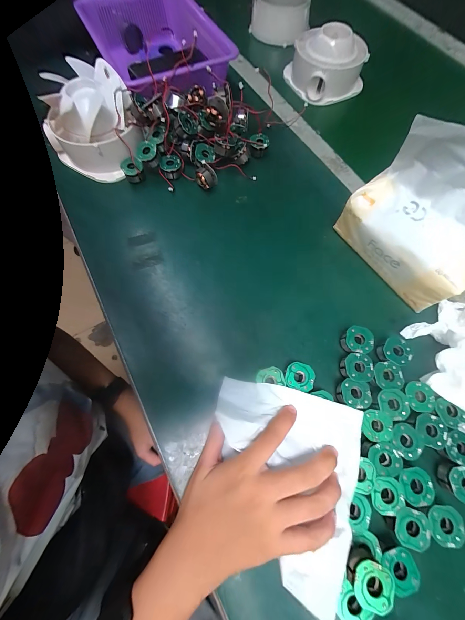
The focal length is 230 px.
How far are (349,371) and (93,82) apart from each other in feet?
1.68

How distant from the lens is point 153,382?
0.45 m

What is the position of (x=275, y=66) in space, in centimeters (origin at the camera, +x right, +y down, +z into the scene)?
(9.3, -53.0, 50.7)

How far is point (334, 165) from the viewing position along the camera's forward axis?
39.5 cm

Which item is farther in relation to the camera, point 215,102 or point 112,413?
point 112,413

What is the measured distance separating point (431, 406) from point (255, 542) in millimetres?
217

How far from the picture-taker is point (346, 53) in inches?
16.89

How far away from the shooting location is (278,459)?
22.1 centimetres

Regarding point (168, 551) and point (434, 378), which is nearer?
point (168, 551)

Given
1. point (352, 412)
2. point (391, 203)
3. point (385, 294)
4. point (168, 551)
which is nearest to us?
point (168, 551)

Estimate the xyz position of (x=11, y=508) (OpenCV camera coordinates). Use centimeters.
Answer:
(-17.0, 15.3, 17.9)

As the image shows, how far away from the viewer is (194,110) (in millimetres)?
357

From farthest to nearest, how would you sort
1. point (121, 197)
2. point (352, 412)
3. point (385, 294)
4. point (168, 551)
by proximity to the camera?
point (121, 197) → point (385, 294) → point (352, 412) → point (168, 551)

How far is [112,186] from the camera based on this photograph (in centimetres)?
37.2

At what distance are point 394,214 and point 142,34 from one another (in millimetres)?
638

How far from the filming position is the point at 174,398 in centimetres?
45.3

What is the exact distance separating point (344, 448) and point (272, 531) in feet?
0.32

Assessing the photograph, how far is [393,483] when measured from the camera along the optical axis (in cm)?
22.0

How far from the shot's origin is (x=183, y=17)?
1.490 ft

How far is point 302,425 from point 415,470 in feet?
0.38

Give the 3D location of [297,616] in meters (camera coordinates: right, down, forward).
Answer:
(0.061, 0.285, 0.216)

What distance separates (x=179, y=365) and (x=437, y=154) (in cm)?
45.1

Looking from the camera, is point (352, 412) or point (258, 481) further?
point (352, 412)
